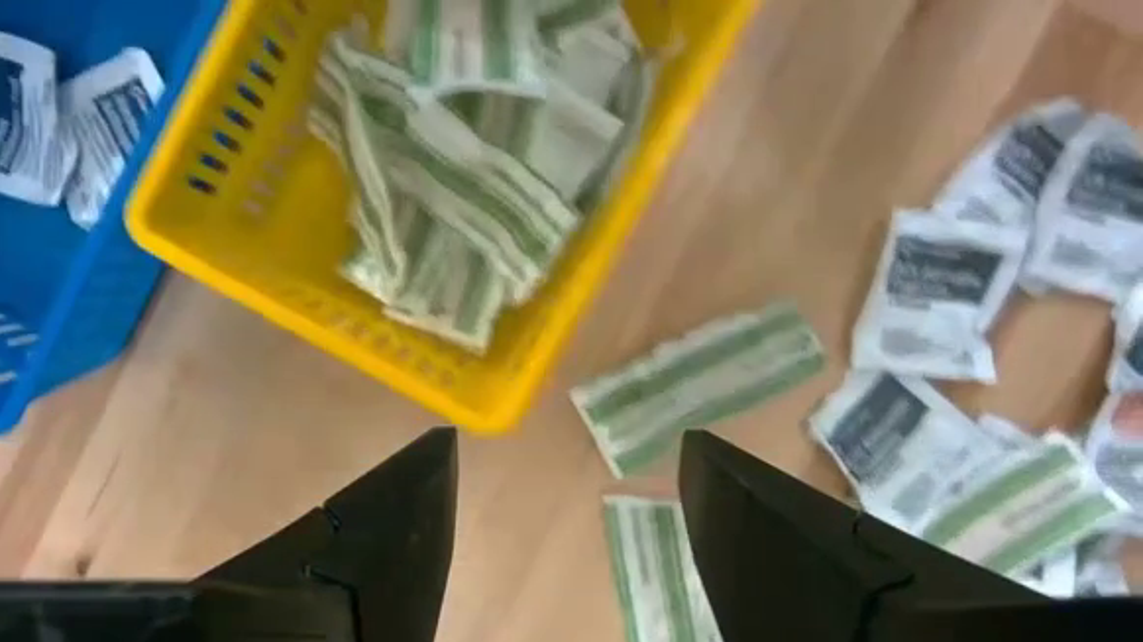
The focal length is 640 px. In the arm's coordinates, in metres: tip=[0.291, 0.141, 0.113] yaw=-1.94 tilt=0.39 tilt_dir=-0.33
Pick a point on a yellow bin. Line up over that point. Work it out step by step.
Yellow bin: at (501, 374)
Going straight down, the gripper lands at: (554, 426)
Gap right in the image: about -0.016 m
Gap up in the image: about 0.017 m
Image right, in the arm's axes = (cos(yaw), sin(yaw)) = (cos(-1.94), sin(-1.94)) = (-0.361, -0.933)
Image up, in the arm's axes = (-sin(yaw), cos(yaw)) = (0.933, -0.361)
Move = gap right * image right + gap up * image up = -0.016 * (-0.361, -0.933) + 0.017 * (0.933, -0.361) = (0.022, 0.009) m
Goal = tip + move = (0.291, 0.141) + (0.022, 0.009) = (0.313, 0.150) m
Distance to move = sqrt(0.022^2 + 0.009^2) = 0.024 m
Lined up to begin with (within 0.02 m)? 0.024 >= 0.02, so no
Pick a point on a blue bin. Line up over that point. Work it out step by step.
Blue bin: at (4, 218)
Going straight down, the gripper lands at: (554, 426)
Gap right in the image: about -0.185 m
Gap up in the image: about 0.071 m
Image right, in the arm's axes = (cos(yaw), sin(yaw)) = (cos(-1.94), sin(-1.94)) = (-0.361, -0.933)
Image up, in the arm's axes = (-sin(yaw), cos(yaw)) = (0.933, -0.361)
Move = gap right * image right + gap up * image up = -0.185 * (-0.361, -0.933) + 0.071 * (0.933, -0.361) = (0.133, 0.147) m
Goal = tip + move = (0.291, 0.141) + (0.133, 0.147) = (0.424, 0.288) m
Distance to move = sqrt(0.133^2 + 0.147^2) = 0.198 m
Lined up to begin with (within 0.02 m)? 0.198 >= 0.02, so no
